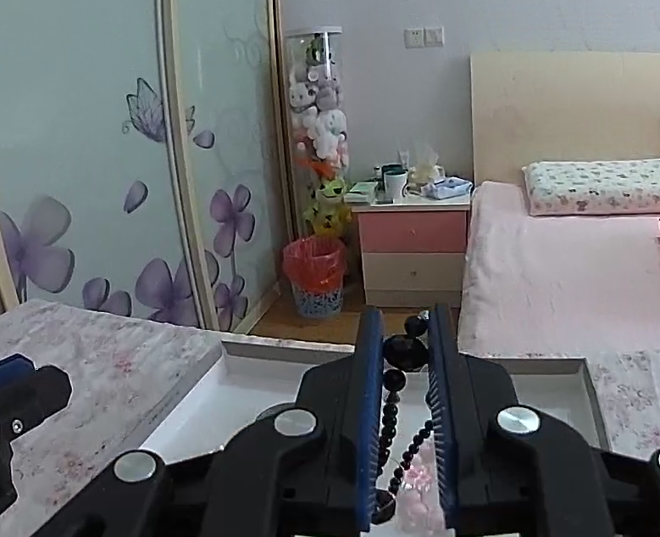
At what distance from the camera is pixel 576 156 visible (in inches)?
78.24

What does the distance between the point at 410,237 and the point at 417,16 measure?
3.150 feet

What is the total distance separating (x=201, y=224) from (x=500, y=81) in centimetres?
132.6

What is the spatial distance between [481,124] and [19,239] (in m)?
1.780

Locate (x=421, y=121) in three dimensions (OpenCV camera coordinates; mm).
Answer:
(399, -644, 2216)

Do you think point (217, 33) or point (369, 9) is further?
point (369, 9)

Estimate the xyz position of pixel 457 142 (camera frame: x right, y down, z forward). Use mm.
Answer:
(559, -548, 2203)

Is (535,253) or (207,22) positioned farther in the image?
(207,22)

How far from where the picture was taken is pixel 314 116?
2.135 metres

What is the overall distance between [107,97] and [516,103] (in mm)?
1581

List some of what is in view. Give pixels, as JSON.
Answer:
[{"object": "dark bead string", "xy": [403, 402]}]

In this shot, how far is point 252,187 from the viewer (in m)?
2.163

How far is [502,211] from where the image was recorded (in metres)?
1.799

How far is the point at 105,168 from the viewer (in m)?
1.344

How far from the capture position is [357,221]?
2.207 meters

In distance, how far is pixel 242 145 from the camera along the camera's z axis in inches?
81.12

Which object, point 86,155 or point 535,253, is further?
point 535,253

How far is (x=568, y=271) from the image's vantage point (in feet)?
4.266
